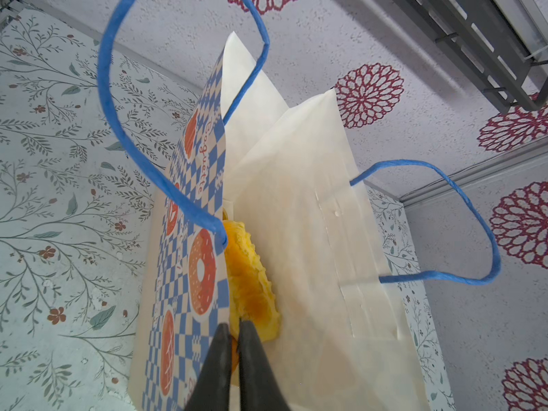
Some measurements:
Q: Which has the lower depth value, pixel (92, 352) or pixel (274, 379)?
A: Pixel (274, 379)
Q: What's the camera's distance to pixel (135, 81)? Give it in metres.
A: 0.424 metres
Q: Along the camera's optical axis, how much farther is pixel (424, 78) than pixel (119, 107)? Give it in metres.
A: 0.176 metres
